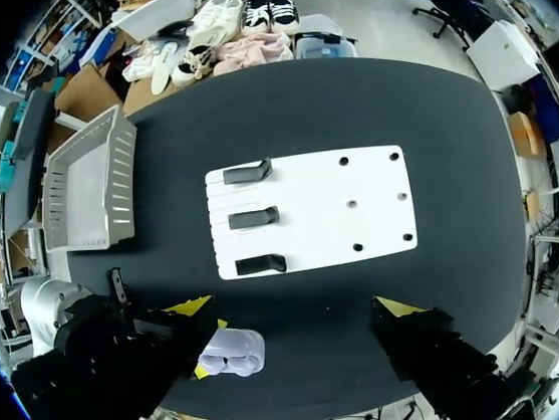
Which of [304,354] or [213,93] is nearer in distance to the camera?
[304,354]

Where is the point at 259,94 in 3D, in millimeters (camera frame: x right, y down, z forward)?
(-35, -189, 311)

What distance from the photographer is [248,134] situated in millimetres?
308

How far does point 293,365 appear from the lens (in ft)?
0.930

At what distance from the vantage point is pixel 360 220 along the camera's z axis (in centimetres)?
27.8

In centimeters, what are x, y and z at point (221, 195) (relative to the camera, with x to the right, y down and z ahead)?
(-8.4, -2.1, 29.8)

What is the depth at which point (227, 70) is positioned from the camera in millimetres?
531

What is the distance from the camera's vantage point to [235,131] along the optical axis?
1.018 ft

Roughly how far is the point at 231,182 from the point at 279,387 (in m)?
0.359

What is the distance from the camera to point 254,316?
29.3 centimetres

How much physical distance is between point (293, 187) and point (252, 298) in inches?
6.84

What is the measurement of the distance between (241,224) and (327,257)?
125 mm

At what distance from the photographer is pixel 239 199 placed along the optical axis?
29.5 cm

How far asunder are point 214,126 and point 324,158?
0.183 m

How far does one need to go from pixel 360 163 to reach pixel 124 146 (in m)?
0.402

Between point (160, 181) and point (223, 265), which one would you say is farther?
point (160, 181)

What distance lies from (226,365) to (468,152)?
1.553 ft

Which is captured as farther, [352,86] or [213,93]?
[213,93]

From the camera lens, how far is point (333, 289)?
0.284 m

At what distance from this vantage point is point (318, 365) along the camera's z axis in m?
0.280

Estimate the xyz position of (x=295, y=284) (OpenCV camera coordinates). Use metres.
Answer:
(0.022, 0.107, 0.289)
